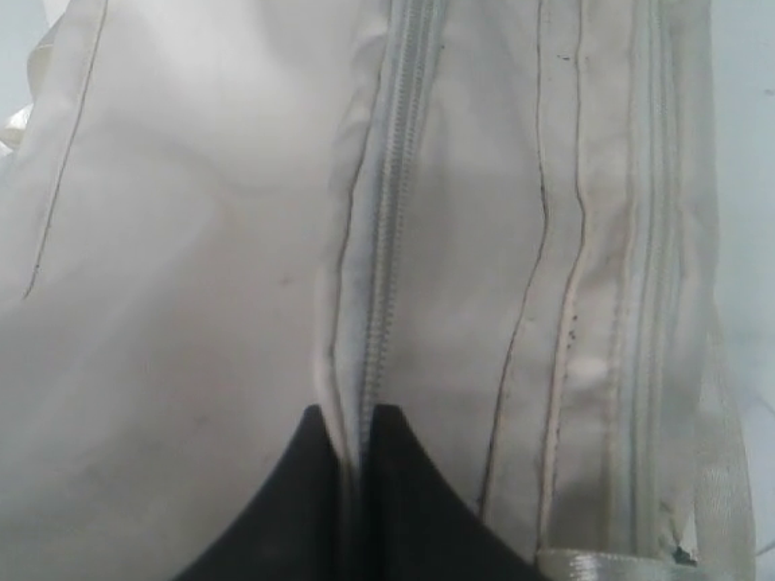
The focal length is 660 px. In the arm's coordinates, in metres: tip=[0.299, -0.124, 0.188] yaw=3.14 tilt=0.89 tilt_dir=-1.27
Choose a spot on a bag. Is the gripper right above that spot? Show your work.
Bag: at (483, 159)
Where the gripper would land: (497, 546)
Gap right in the image ≈ 0.025 m (measured parallel to the ground, though from here the point appears left of the landing spot)
Gap up in the image ≈ 0.089 m
Image right, in the arm's axes = (cos(yaw), sin(yaw)) = (cos(3.14), sin(3.14)) = (-1.000, 0.002)
Image up, in the arm's axes = (-sin(yaw), cos(yaw)) = (-0.002, -1.000)
Move = gap right · image right + gap up · image up = 0.025 · (-1.000, 0.002) + 0.089 · (-0.002, -1.000) = (-0.025, -0.089) m
Goal = tip + move = (0.299, -0.124) + (-0.025, -0.089) = (0.274, -0.213) m
Length of the move = √((-0.025)² + (-0.089)²) = 0.092 m
Lined up (within 0.02 m)? 0.092 ≥ 0.02, so no
